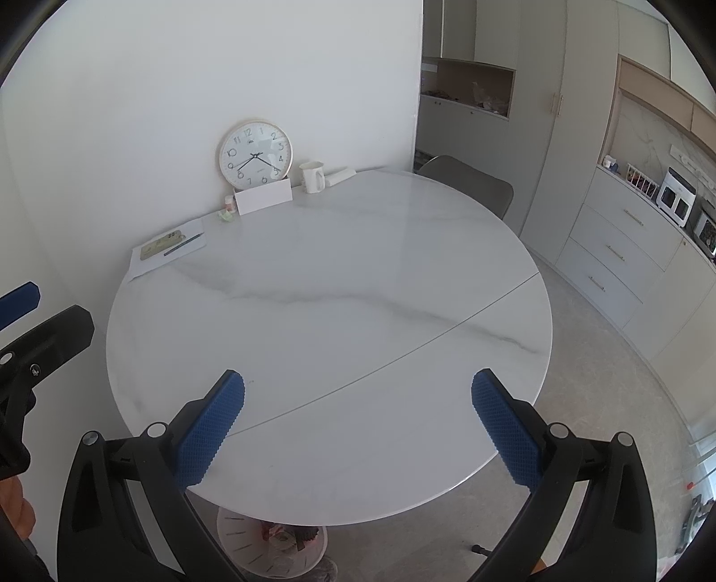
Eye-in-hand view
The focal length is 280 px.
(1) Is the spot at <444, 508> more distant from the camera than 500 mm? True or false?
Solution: True.
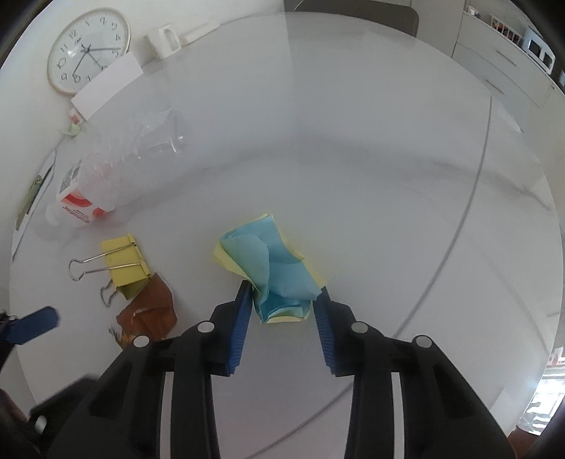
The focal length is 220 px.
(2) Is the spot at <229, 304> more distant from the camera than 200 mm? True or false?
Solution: False.
